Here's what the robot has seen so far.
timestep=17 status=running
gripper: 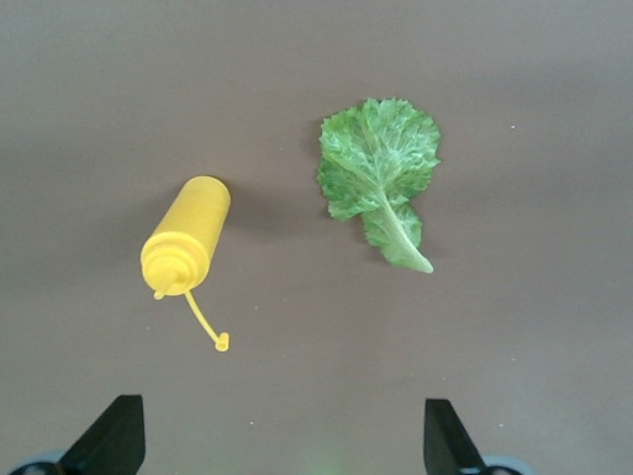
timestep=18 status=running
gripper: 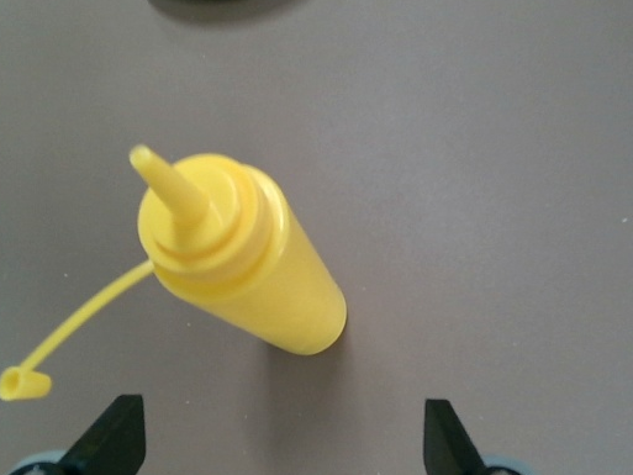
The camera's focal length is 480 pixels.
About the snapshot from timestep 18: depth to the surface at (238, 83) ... 345 mm.
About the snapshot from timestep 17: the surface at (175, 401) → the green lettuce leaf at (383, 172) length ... 371 mm.
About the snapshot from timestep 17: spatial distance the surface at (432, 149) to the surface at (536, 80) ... 110 mm.
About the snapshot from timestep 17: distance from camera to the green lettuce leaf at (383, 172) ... 433 mm.
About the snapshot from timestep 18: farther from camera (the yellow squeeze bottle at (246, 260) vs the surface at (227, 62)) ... The surface at (227, 62).
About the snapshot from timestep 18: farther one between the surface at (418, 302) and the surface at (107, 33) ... The surface at (107, 33).
